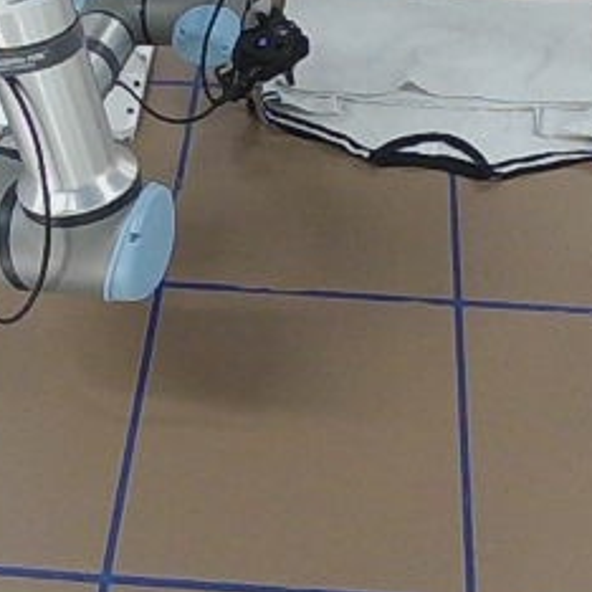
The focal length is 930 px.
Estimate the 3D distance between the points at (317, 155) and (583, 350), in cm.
48.0
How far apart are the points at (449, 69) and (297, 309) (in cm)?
53.3
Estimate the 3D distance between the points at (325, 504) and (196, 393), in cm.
21.5
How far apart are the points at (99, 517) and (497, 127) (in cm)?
82.5
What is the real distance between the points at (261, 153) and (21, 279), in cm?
57.1
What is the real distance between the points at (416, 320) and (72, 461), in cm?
47.1
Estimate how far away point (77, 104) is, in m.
0.798
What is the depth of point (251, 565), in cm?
102.9
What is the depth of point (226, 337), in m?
1.203
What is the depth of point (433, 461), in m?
1.105
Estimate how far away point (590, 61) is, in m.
1.485
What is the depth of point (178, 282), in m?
1.257
